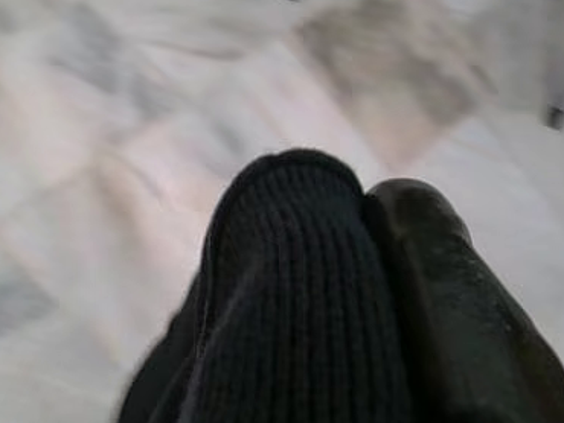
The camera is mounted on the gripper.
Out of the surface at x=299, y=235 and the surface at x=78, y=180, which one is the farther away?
surface at x=78, y=180

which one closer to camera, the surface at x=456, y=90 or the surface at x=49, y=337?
surface at x=49, y=337

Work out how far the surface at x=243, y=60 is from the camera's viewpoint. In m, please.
0.985

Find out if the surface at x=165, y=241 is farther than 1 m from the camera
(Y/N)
N

